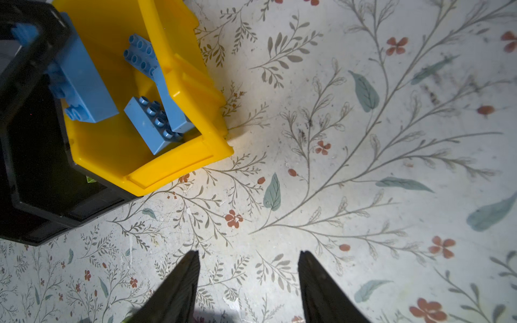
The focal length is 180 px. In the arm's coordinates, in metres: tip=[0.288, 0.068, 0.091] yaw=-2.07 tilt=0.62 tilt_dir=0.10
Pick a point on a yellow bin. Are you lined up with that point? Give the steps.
Yellow bin: at (108, 147)
Where the gripper would land if lowered straight down: (284, 219)
Error right in the picture: about -0.158 m
Error up in the picture: about 0.062 m
Picture right, in the arm's axes = (cos(yaw), sin(yaw)) = (cos(-2.07), sin(-2.07)) = (-0.479, -0.878)
Picture up, in the arm's axes = (-sin(yaw), cos(yaw)) = (0.878, -0.479)
Move = error right * picture right + error up * picture up = -0.158 * (-0.479, -0.878) + 0.062 * (0.878, -0.479) = (0.130, 0.109) m
Target = tip + move = (0.288, 0.068) + (0.130, 0.109) = (0.418, 0.177) m
Distance to move = sqrt(0.130^2 + 0.109^2) = 0.170 m
Lined up (within 0.02 m)? 0.170 >= 0.02, so no
